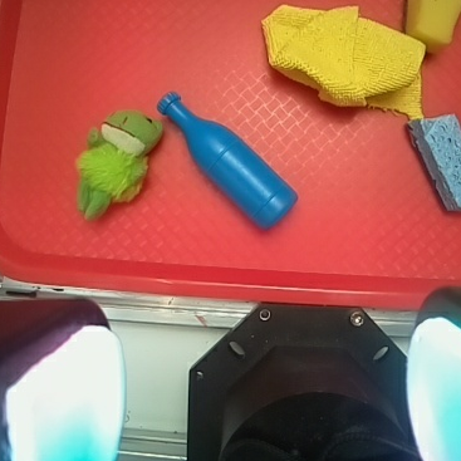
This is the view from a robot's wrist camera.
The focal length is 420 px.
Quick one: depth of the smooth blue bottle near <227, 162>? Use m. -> 0.270 m.
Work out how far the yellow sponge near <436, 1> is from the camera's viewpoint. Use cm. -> 28.0 cm.
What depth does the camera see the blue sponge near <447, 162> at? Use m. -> 0.269 m.
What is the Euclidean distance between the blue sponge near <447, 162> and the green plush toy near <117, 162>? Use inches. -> 8.6 in.
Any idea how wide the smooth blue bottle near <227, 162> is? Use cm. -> 3.3 cm.
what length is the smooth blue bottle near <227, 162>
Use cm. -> 11.4 cm.
